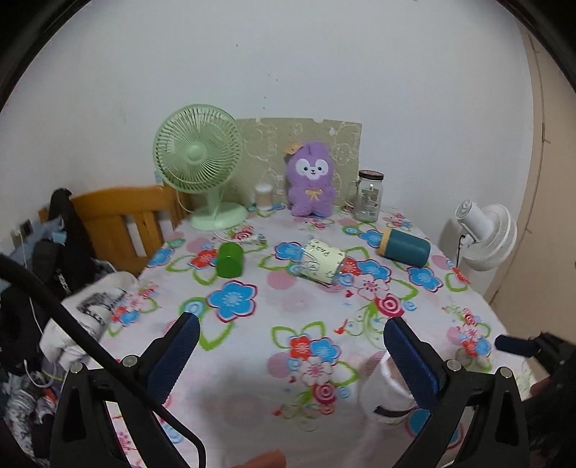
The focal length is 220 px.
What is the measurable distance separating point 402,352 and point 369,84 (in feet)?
2.457

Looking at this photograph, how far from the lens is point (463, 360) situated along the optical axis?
22.0 centimetres

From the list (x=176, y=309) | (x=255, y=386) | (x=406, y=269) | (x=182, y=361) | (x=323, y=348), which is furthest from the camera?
(x=406, y=269)

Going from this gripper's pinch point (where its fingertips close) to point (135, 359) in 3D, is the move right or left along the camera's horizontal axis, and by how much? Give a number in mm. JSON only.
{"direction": "left", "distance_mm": 59}

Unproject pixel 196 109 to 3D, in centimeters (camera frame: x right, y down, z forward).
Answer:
(-20.4, -31.0, 38.0)

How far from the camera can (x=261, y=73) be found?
497mm

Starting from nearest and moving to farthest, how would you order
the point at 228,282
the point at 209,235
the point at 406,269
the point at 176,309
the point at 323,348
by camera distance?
1. the point at 323,348
2. the point at 176,309
3. the point at 228,282
4. the point at 406,269
5. the point at 209,235

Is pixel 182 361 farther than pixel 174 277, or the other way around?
pixel 174 277

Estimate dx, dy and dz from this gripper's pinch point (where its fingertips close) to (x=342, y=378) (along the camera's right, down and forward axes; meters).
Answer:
(0.063, 0.120, 0.101)

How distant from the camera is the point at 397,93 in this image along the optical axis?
0.531m

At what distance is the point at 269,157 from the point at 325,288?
1.515 feet

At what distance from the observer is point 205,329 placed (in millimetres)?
295

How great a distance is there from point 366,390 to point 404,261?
1.041 feet

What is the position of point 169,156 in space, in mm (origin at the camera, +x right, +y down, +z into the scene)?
(-277, -218, 419)

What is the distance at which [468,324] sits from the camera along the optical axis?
27.5 cm

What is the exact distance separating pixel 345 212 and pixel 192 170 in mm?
460

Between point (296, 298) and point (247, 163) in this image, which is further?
point (247, 163)

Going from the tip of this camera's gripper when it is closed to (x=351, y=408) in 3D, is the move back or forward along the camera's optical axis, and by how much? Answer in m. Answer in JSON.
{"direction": "forward", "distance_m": 0.065}

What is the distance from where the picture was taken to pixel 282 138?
0.614 metres

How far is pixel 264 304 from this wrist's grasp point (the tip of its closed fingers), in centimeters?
22.3

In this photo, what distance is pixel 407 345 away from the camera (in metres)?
0.083

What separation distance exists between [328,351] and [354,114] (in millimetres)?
657

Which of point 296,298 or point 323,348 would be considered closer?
point 323,348

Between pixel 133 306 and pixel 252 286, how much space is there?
22.8 centimetres

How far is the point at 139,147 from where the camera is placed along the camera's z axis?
1.858 feet

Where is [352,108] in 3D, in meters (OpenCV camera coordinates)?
(0.195, -0.445, 0.567)

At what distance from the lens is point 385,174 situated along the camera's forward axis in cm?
68.3
